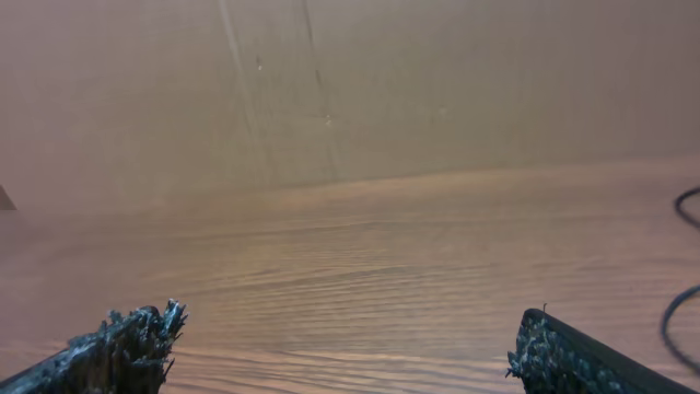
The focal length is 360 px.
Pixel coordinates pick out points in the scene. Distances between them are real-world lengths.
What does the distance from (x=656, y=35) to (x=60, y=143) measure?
3.523 feet

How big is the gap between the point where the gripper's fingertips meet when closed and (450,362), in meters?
0.23

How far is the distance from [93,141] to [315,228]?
1.798 feet

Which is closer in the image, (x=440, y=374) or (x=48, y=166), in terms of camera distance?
(x=440, y=374)

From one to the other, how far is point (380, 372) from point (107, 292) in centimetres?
38.6

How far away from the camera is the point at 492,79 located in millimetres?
539

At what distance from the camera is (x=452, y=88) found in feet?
1.82

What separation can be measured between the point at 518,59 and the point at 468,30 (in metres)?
0.09

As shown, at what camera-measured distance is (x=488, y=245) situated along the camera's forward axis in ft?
1.35

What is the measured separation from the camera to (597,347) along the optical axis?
2.73 inches

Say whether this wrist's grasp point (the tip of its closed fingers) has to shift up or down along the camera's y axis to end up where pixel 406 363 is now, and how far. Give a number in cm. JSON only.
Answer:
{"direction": "down", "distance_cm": 10.4}

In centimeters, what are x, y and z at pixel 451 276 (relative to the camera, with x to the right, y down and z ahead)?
(11.1, 8.6, 37.6)

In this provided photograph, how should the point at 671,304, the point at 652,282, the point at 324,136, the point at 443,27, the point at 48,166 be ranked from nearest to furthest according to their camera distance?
the point at 671,304
the point at 652,282
the point at 443,27
the point at 324,136
the point at 48,166

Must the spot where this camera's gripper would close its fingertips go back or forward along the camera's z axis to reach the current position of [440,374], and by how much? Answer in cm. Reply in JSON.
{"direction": "forward", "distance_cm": 18.1}

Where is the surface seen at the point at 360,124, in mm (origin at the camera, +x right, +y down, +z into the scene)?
(23, -122, 608)

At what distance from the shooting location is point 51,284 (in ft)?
1.68

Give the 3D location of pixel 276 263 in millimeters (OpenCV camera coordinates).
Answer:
(-91, 87, 457)

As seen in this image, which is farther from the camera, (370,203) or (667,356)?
(370,203)

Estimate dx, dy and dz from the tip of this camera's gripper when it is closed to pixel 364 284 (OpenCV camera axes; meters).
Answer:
(0.020, 0.062, 0.295)

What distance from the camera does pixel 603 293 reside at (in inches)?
12.52

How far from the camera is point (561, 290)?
0.33 m

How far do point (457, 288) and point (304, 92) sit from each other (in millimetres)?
408

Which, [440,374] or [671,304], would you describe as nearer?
[440,374]

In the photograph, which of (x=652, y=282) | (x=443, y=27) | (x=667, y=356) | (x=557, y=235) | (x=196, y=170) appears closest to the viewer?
(x=667, y=356)

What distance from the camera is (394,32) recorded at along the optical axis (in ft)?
1.77

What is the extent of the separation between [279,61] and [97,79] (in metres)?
0.37

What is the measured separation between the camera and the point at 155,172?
731 mm
